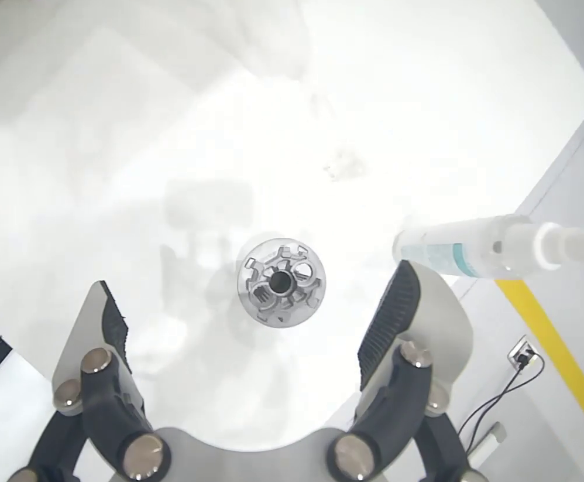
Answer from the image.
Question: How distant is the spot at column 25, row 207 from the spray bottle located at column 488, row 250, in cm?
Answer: 32.4

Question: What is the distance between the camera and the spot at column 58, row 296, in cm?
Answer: 19.7

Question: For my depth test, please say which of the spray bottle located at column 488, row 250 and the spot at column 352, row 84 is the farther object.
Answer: spot at column 352, row 84

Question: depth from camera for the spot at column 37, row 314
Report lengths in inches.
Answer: 7.6

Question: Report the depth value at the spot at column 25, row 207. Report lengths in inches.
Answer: 7.6

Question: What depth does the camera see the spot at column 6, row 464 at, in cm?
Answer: 46.7

